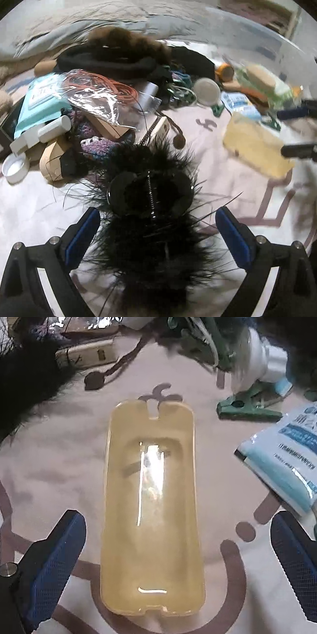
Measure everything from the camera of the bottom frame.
Query: From where this photo was taken, how far away is the blue-white packet at (300, 456)?
Result: Roughly 173 millimeters from the viewpoint.
Query: The translucent yellow tray at (153, 508) width?
Result: It measures about 60 millimeters.
